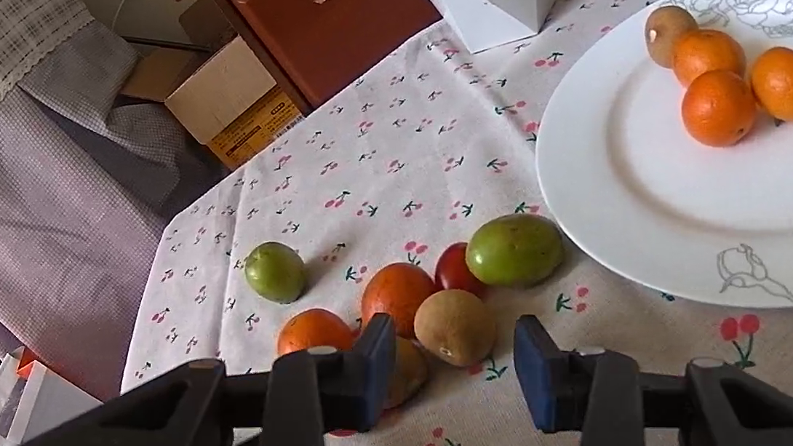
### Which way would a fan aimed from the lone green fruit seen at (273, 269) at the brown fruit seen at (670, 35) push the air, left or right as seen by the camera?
right

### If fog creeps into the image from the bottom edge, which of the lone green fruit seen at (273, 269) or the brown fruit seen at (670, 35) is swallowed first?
the lone green fruit

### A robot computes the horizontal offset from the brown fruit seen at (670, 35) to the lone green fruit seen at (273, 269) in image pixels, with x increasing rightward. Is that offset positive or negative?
negative

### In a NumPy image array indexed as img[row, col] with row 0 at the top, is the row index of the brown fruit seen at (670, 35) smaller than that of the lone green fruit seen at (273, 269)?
yes

